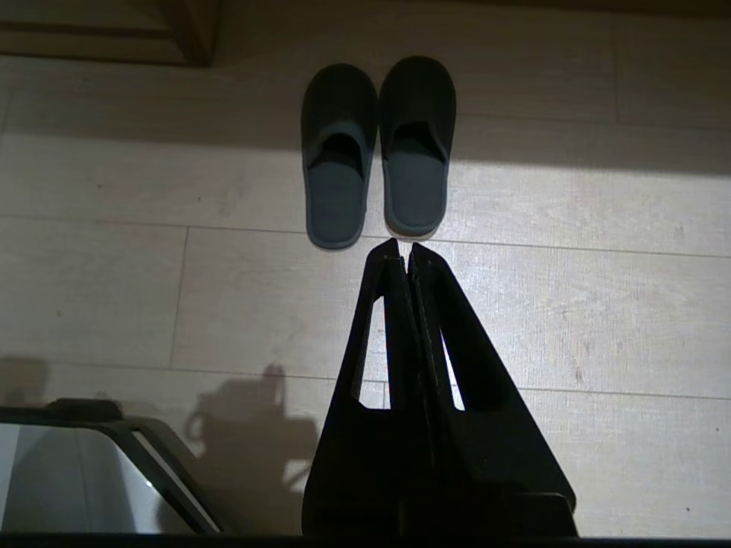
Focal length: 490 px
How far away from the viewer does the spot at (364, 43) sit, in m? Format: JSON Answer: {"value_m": 0.743}
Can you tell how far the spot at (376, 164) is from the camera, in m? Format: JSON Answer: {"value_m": 0.705}
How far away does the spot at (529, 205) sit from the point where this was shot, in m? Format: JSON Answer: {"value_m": 0.695}
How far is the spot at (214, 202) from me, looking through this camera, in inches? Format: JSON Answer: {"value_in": 27.2}
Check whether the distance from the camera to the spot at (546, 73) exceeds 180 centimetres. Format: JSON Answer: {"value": false}
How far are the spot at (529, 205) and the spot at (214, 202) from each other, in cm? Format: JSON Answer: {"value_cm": 44.5}
